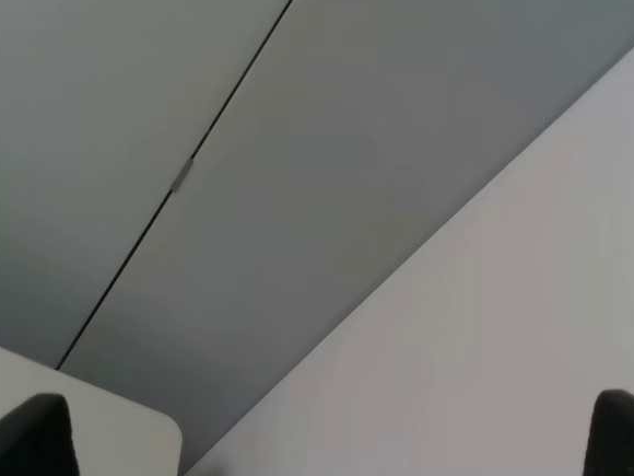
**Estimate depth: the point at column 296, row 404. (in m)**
I'd estimate 0.847 m.

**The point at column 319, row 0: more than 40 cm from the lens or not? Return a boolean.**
True

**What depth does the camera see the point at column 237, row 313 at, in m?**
0.838 m from the camera.

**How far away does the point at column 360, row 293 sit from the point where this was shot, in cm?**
Looks like 84.4 cm.

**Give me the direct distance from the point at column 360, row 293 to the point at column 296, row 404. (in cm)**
~16.2 cm

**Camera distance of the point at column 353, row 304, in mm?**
That's 852 mm.

